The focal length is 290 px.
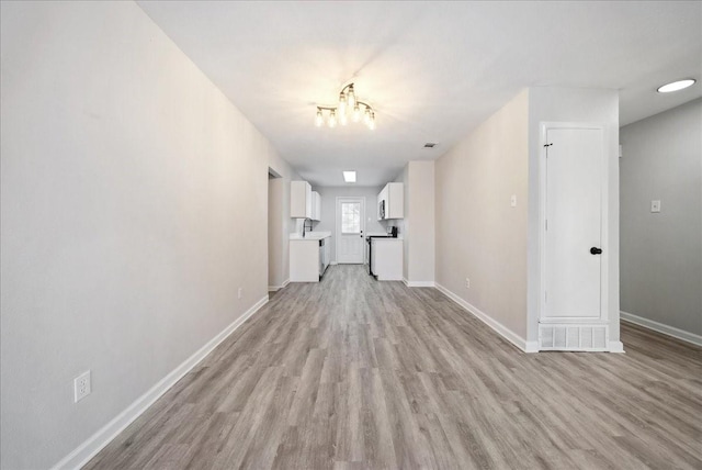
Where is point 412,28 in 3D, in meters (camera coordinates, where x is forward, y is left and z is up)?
(1.87, -0.41, 1.35)

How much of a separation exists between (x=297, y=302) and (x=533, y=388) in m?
3.14

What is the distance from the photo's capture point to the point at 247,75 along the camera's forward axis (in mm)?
2430

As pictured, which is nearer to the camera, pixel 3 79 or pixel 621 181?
pixel 3 79

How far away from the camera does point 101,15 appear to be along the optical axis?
1.43m

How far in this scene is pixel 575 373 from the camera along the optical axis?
2.21 metres

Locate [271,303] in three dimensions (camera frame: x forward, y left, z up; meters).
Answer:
(4.27, 1.19, -1.02)

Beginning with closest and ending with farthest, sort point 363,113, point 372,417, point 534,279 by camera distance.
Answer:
point 372,417
point 534,279
point 363,113

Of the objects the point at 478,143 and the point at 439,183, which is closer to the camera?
the point at 478,143

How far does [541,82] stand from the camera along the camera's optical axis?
2553mm

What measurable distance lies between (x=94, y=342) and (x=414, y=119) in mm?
3446

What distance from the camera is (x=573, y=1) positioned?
165cm

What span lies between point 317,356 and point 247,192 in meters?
2.06

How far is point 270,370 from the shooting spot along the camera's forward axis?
2215 mm

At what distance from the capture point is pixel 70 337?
1.27m

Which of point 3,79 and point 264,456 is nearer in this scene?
point 3,79

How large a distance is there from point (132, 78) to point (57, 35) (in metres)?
0.41

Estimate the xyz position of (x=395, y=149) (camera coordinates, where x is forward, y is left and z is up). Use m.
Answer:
(4.79, -0.74, 1.43)

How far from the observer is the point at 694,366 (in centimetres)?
235

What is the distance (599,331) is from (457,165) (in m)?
2.71

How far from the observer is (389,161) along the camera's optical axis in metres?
5.62

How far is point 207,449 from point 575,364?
276 centimetres

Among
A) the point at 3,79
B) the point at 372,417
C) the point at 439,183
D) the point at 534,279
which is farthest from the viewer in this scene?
the point at 439,183
